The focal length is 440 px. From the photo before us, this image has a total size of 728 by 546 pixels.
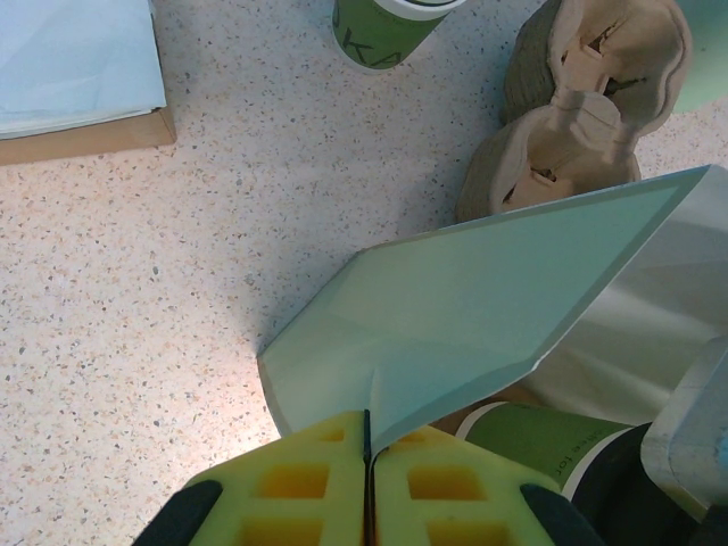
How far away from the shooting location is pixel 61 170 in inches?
11.55

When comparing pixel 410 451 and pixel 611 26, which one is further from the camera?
pixel 611 26

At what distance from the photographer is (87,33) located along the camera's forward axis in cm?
24.6

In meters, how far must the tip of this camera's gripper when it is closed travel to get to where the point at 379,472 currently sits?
0.028

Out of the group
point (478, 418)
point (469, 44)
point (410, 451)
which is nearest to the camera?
point (410, 451)

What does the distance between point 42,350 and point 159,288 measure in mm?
82

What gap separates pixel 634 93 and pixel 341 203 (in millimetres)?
228

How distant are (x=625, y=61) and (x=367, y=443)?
14.75 inches

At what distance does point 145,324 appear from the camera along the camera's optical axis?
0.303 m

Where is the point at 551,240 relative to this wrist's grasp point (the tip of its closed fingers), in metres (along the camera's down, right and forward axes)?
(-0.042, 0.045, 0.015)

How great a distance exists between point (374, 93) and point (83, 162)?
0.711 ft

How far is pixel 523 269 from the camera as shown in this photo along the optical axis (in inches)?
4.22

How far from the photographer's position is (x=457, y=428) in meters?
0.245

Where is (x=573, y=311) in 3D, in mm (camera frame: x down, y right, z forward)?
(7, 39, 82)

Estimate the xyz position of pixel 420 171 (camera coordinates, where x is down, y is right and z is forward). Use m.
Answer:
(-0.082, 0.046, 0.360)

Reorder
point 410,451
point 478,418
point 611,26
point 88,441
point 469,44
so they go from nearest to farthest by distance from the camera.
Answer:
point 410,451 → point 478,418 → point 88,441 → point 611,26 → point 469,44

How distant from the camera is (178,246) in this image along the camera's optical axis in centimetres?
31.0

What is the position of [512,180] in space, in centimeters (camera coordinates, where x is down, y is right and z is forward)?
(-5.8, 9.3, 27.8)

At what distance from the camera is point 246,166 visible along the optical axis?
0.324 m

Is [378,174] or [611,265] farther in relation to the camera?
[378,174]

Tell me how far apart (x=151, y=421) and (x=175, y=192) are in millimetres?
159

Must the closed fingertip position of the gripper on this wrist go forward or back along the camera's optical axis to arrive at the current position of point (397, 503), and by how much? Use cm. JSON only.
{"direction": "back", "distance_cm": 3.5}

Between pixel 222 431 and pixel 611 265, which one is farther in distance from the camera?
pixel 222 431

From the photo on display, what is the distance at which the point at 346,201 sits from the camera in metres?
0.343

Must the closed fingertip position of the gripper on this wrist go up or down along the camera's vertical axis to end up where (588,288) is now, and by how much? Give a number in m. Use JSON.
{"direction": "up", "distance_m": 0.031}

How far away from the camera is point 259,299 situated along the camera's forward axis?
0.324 metres

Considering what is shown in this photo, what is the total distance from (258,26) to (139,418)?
295mm
